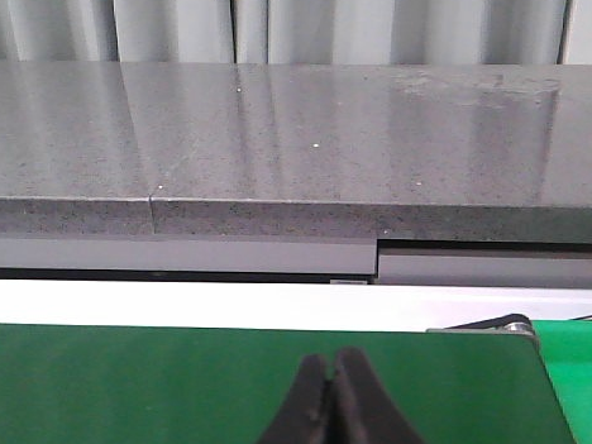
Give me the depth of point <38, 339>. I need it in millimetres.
457 mm.

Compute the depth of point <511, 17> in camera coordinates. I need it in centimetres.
113.7 cm.

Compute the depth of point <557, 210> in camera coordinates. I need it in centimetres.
57.4 cm.

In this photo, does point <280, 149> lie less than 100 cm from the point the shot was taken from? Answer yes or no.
Yes.

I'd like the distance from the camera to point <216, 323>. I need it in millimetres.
588 mm.

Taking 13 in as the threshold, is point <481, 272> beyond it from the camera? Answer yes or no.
Yes.

